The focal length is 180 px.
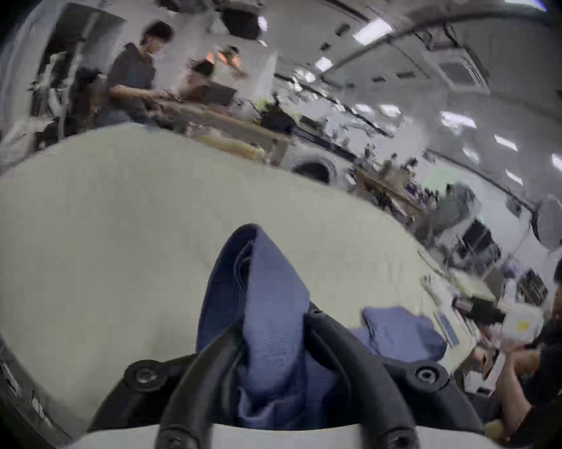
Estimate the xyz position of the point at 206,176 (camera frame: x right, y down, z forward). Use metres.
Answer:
(-0.248, -0.159, 0.570)

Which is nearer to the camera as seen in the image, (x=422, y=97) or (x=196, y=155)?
(x=196, y=155)

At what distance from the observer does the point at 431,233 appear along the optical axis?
1.201 m

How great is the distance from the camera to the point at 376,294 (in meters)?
0.403

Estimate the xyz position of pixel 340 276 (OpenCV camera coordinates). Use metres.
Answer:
(0.138, 0.122, 0.411)

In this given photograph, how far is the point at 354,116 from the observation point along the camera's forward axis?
6.913 m

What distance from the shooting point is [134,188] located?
0.353 m

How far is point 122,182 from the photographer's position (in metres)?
0.347

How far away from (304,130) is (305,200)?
774 millimetres

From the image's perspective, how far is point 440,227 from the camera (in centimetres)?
116.0

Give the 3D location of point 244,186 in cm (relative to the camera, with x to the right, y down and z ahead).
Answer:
(-13.0, -13.4, 62.9)

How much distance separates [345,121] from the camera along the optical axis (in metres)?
7.064

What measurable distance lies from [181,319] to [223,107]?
1.423 metres

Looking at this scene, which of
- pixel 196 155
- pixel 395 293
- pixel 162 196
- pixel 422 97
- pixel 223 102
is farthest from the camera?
pixel 422 97

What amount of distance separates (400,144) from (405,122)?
94.6cm

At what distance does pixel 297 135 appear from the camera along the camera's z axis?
1.252 m

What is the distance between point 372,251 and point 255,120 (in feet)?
3.730

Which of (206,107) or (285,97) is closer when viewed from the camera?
(206,107)

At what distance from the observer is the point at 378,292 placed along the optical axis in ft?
1.358

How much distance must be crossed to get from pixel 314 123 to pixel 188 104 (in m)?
7.431

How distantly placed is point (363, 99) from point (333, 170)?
27.417 ft

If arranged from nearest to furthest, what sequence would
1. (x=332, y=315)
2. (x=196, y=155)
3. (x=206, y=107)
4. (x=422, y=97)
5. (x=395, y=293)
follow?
(x=332, y=315) → (x=395, y=293) → (x=196, y=155) → (x=206, y=107) → (x=422, y=97)

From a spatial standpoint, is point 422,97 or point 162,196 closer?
point 162,196
